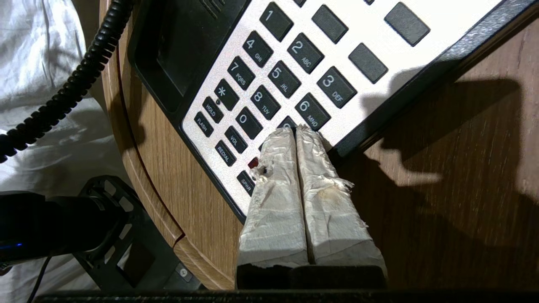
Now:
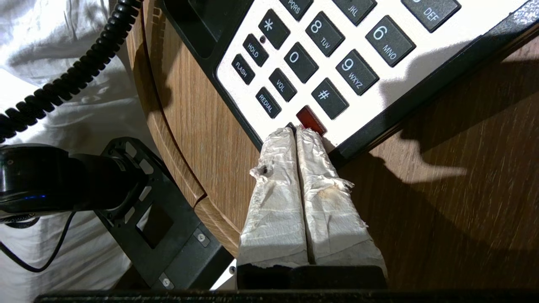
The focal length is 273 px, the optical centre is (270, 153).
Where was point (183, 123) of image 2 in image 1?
[160, 169]
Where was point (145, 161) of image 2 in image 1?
[125, 199]
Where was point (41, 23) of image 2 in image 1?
[20, 75]
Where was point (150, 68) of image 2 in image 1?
[128, 117]
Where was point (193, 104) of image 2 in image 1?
[169, 151]
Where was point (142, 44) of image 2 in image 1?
[118, 94]
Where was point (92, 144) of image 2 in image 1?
[70, 184]
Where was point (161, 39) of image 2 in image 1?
[137, 91]
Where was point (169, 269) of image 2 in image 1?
out of view
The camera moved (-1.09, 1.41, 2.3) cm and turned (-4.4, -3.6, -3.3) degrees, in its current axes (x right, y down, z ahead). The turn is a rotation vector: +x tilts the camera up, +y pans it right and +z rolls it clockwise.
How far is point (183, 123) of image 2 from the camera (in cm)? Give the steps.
Match in image 1: (160, 169)
Lens distortion: small
With the camera's turn undone = (160, 169) rotated by (4.4, 3.6, 3.3) degrees = (179, 142)
Shift in y = 142 - 123 = 19 px
Pixels from centre = 142 - 153 = -11 px
Depth = (focal length * move down - pixels from centre * move ahead) / shift = (273 * 1.41 - (-11) * 2.3) / 19 = (384.93 - (-25.3)) / 19 = 410.23 / 19 = 21.6 cm
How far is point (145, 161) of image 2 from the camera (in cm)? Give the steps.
Match in image 1: (125, 199)
Lens distortion: small
With the camera's turn undone = (125, 199) rotated by (4.4, 3.6, 3.3) degrees = (146, 169)
Shift in y = 169 - 161 = 8 px, too small to triangulate
Estimated depth ~ 43.8 cm
